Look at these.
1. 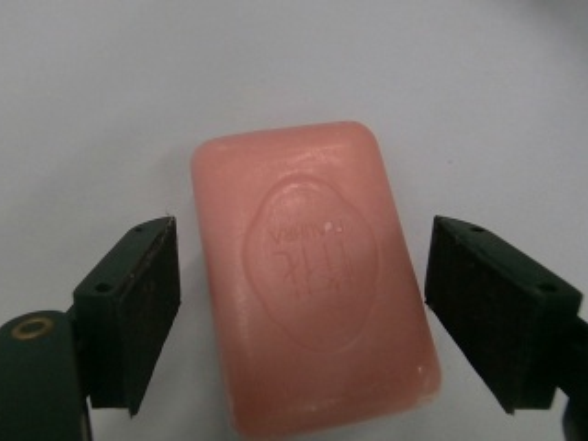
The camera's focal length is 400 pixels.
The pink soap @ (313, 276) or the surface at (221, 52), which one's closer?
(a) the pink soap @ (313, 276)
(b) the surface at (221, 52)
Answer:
(a)
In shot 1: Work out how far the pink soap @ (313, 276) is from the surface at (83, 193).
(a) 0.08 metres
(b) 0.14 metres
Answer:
(a)
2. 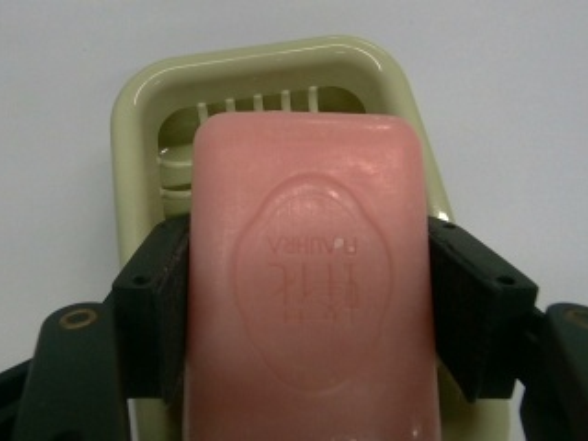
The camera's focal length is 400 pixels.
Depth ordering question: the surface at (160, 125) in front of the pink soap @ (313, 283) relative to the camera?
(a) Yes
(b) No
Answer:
(b)
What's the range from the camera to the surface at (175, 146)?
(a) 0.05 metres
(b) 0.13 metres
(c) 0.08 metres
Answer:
(b)
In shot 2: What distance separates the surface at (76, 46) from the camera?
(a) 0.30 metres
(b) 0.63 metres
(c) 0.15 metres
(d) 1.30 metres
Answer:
(c)
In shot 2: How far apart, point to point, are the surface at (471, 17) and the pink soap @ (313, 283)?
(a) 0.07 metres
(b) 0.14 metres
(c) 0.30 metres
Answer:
(b)
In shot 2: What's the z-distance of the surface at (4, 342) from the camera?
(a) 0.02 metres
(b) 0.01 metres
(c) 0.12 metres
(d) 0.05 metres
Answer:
(c)
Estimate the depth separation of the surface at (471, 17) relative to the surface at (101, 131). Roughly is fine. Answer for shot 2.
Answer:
0.03 metres
